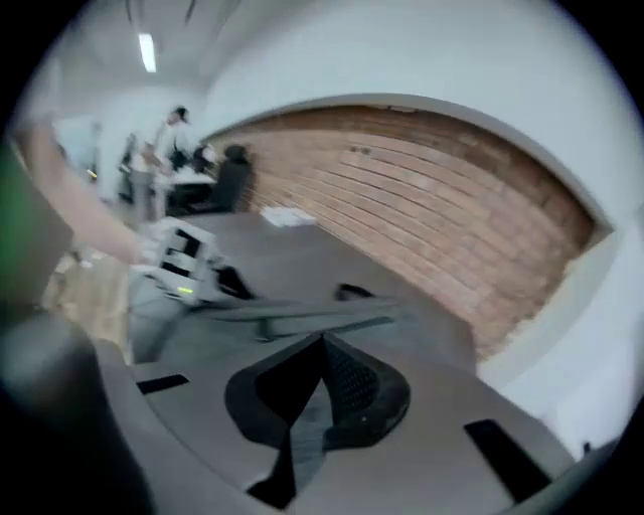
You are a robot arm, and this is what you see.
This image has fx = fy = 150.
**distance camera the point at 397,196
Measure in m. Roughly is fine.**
0.57 meters.

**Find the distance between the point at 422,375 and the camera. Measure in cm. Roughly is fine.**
24 centimeters.

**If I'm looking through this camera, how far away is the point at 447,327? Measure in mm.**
385 millimeters.

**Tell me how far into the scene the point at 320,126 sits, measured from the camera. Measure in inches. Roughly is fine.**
27 inches.

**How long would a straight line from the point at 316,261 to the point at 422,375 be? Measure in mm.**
438 millimeters.

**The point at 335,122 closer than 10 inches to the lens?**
No.

